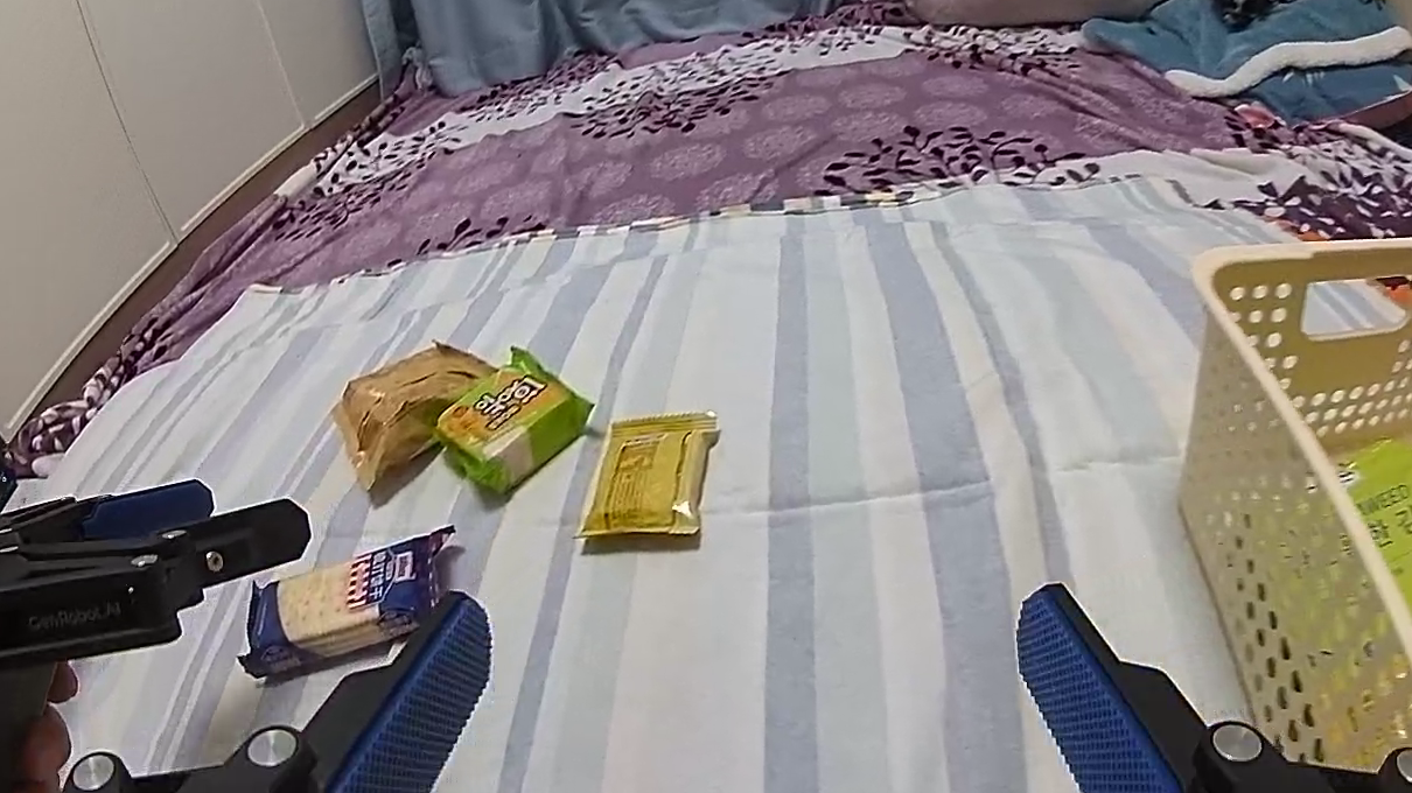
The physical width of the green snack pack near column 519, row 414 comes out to seventy millimetres.
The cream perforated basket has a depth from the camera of one hundred twenty-eight millimetres.
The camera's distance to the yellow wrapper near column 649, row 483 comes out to three hundred ten millimetres.
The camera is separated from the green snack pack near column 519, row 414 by three hundred forty-seven millimetres.
